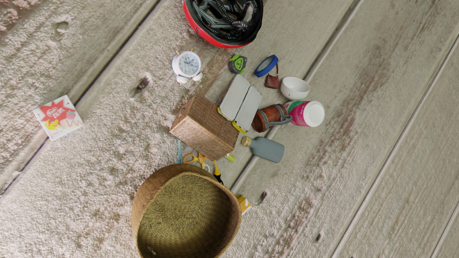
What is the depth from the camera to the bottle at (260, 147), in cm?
118.4
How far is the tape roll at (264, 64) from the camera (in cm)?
114.0
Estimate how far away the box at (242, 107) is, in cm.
109.2
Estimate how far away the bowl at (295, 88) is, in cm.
119.6
